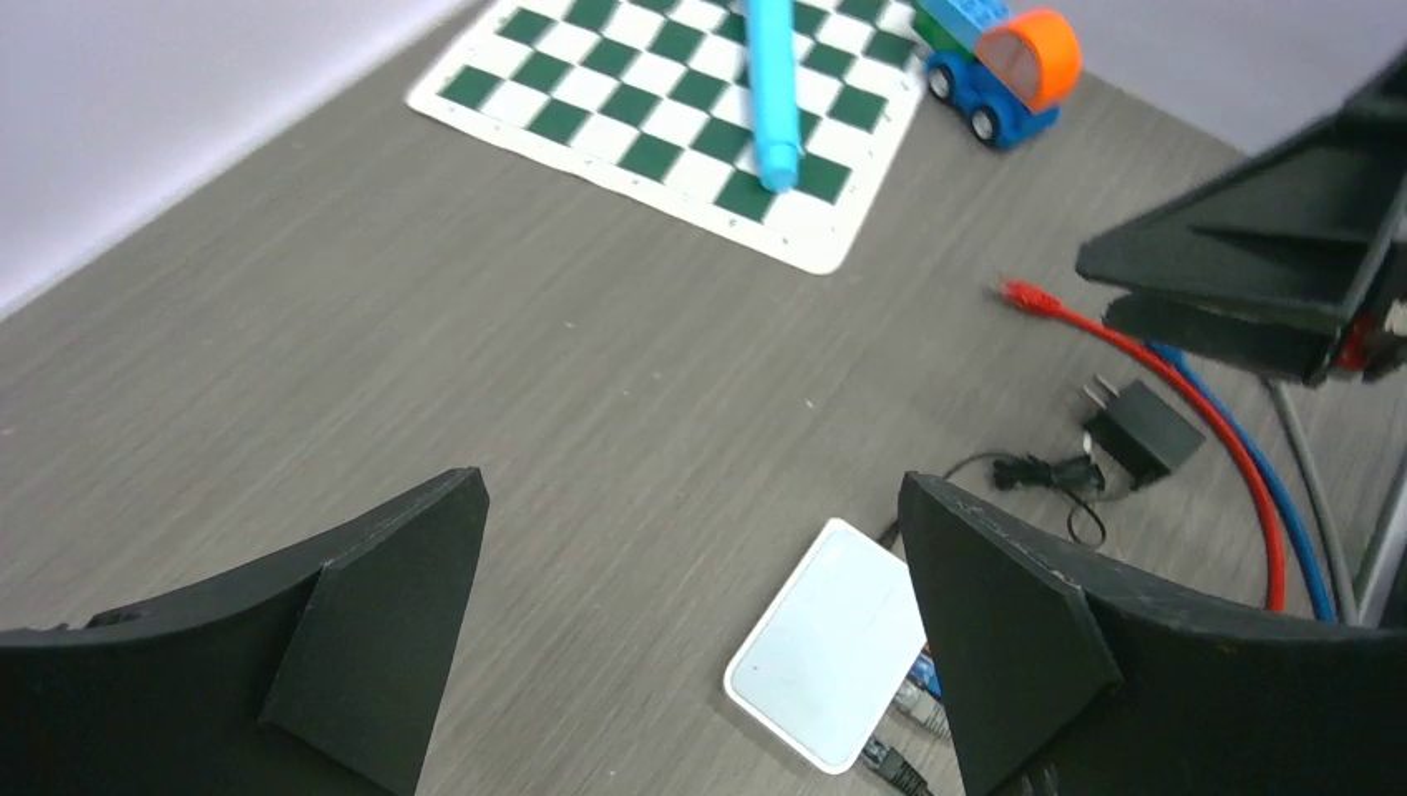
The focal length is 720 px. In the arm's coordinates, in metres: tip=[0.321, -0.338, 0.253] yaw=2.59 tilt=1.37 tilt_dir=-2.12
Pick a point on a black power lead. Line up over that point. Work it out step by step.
Black power lead: at (881, 758)
Spot straight below the gripper: (689, 662)
Gap right in the picture ≈ 0.091 m
Gap up in the picture ≈ -0.044 m
Picture right, in the arm's axes = (cos(yaw), sin(yaw)) = (cos(2.59), sin(2.59)) = (-0.852, 0.524)
Picture up, in the arm's axes = (-sin(yaw), cos(yaw)) = (-0.524, -0.852)
Move = gap right × picture right + gap up × picture up = 0.091 × (-0.852, 0.524) + (-0.044) × (-0.524, -0.852) = (-0.054, 0.085) m
New position = tip + move = (0.321, -0.338) + (-0.054, 0.085) = (0.267, -0.253) m
Distance to move = √((-0.054)² + 0.085²) = 0.101 m
Lined up to begin with (within 0.02 m)? 0.101 ≥ 0.02, so no
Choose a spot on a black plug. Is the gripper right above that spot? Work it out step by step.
Black plug: at (1145, 435)
Spot straight below the gripper: (689, 662)
Gap right in the picture ≈ 0.252 m
Gap up in the picture ≈ 0.116 m
Picture right, in the arm's axes = (cos(yaw), sin(yaw)) = (cos(2.59), sin(2.59)) = (-0.852, 0.524)
Picture up, in the arm's axes = (-sin(yaw), cos(yaw)) = (-0.524, -0.852)
Move = gap right × picture right + gap up × picture up = 0.252 × (-0.852, 0.524) + 0.116 × (-0.524, -0.852) = (-0.275, 0.033) m
New position = tip + move = (0.321, -0.338) + (-0.275, 0.033) = (0.046, -0.305) m
Distance to move = √((-0.275)² + 0.033²) = 0.277 m
Lined up (within 0.02 m)? 0.277 ≥ 0.02, so no
